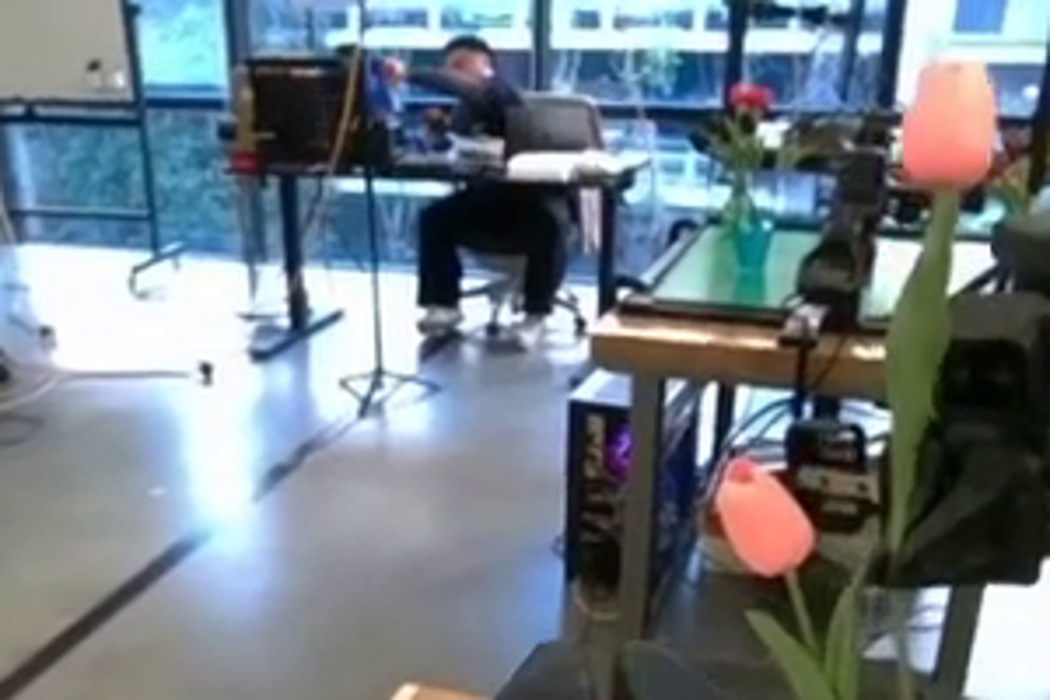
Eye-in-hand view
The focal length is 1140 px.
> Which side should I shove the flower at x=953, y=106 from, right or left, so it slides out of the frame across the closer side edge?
left
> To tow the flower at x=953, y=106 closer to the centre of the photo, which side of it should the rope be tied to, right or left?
left
